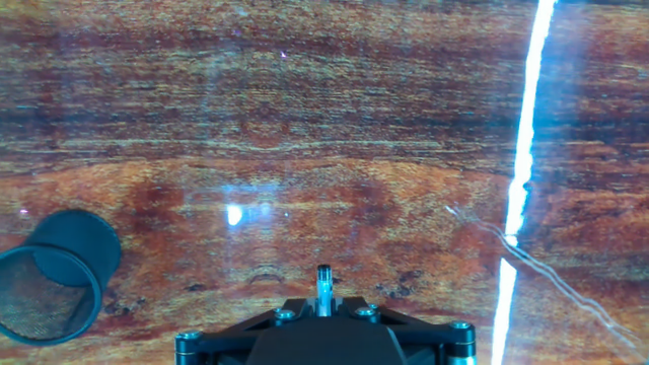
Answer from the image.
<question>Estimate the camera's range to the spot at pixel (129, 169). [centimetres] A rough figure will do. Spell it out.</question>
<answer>forty-five centimetres</answer>
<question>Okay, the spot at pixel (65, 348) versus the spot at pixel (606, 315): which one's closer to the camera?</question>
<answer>the spot at pixel (65, 348)</answer>
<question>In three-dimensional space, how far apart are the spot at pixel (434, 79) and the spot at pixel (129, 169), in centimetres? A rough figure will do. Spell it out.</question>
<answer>thirty-two centimetres</answer>
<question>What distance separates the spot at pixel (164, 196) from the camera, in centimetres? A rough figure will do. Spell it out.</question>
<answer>forty-six centimetres</answer>
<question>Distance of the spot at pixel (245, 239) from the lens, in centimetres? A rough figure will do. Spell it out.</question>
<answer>forty-nine centimetres</answer>
